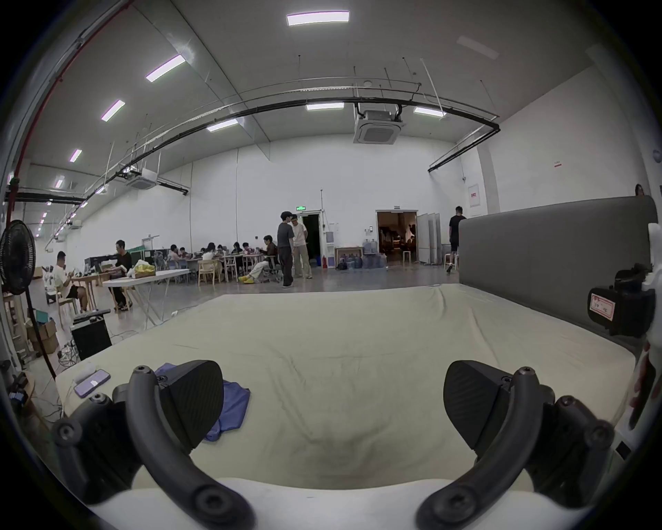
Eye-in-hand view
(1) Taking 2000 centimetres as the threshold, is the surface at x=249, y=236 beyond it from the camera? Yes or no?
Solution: No
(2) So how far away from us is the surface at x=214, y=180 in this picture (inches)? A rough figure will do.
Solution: I'd estimate 270 inches.
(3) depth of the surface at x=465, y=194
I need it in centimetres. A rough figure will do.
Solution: Its depth is about 672 centimetres.
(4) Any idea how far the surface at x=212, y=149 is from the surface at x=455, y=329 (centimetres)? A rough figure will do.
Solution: Looks like 937 centimetres.
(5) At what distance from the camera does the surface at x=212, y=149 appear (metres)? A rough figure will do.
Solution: Roughly 6.29 metres.
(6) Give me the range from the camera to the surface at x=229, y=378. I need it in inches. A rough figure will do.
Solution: Roughly 18 inches from the viewpoint.
